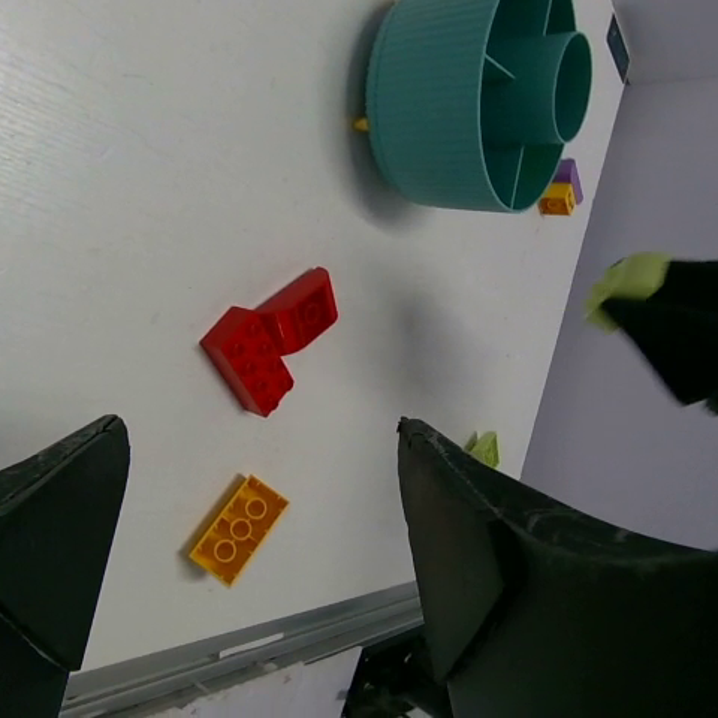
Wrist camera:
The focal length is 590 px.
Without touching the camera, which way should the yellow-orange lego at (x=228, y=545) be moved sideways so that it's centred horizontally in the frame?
Right.
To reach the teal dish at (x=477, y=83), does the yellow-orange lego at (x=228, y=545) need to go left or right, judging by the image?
Right.
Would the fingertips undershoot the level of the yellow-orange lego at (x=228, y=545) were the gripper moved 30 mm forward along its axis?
Yes.
